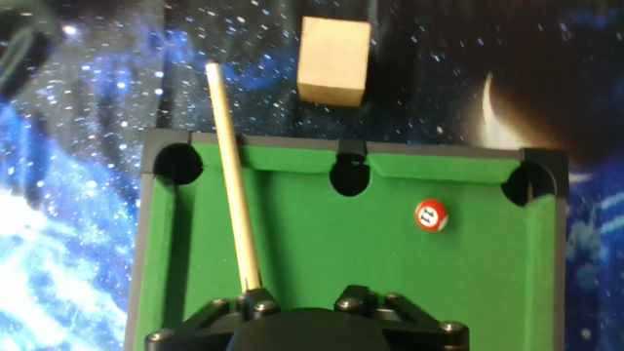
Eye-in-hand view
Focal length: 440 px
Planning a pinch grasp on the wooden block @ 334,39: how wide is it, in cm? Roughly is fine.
~6 cm
